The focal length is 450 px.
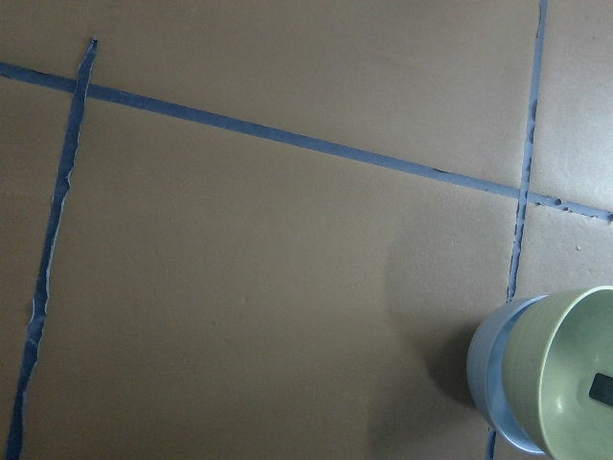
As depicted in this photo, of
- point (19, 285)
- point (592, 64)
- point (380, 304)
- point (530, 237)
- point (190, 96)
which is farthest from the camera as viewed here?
point (592, 64)

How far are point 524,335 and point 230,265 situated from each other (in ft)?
0.750

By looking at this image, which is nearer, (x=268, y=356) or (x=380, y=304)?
(x=268, y=356)

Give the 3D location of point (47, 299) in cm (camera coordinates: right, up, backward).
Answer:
(-17.8, -4.6, -30.5)

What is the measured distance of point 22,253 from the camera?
300mm

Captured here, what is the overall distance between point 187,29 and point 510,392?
367mm

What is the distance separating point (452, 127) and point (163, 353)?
0.319 metres

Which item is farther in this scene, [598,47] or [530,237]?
[598,47]

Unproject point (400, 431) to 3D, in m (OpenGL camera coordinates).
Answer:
(0.083, -0.176, -0.393)

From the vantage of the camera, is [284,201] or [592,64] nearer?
[284,201]

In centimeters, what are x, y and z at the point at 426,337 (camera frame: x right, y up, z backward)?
(10.8, -9.5, -40.4)

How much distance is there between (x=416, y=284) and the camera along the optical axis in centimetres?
40.2

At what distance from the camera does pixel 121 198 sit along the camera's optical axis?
1.055 ft

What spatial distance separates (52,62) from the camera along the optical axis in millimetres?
309

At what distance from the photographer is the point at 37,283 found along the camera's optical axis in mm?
303

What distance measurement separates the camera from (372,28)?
391 millimetres

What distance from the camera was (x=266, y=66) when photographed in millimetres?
359

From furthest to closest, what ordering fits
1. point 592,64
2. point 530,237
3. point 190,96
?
point 592,64, point 530,237, point 190,96

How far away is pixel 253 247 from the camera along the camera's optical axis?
35.3 cm

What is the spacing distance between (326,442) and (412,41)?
0.358m

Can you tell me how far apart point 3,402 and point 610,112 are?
618 mm

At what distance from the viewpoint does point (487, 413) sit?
0.364m

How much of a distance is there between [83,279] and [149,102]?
0.447 feet
